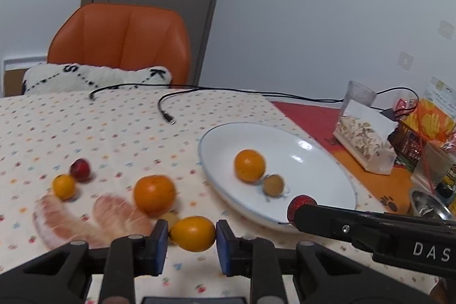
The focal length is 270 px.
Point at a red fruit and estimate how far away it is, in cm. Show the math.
Position in the image: (80, 169)
Edge pixels: (73, 162), (90, 179)
Size in the image = sqrt((90 - 73)**2 + (179 - 162)**2) = 24 px
True size ~ 2.5 cm
Distance = focal length * true size / size in the image = 270 * 2.5 / 24 = 28.1 cm
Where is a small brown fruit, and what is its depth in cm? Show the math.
Position in the image: (274, 185)
Edge pixels: (273, 174), (273, 197)
Size in the image = 197 - 174 = 23 px
True size ~ 2.7 cm
Distance = focal length * true size / size in the image = 270 * 2.7 / 23 = 31.7 cm
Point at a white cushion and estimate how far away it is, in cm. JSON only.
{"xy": [92, 76], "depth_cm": 72.1}
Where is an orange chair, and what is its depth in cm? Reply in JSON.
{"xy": [121, 40], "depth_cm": 80.4}
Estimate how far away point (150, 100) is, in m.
0.48
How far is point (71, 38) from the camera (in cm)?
72.4
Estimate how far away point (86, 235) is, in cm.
20.0
